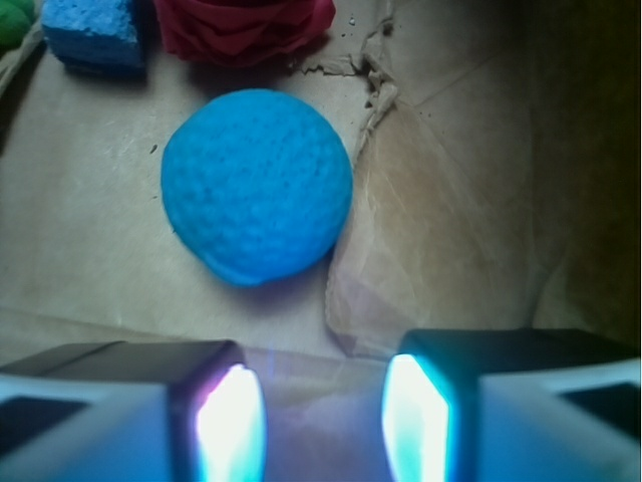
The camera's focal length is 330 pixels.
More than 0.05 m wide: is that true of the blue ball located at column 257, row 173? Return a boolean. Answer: false
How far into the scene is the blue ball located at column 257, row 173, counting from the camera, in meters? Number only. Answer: 0.056
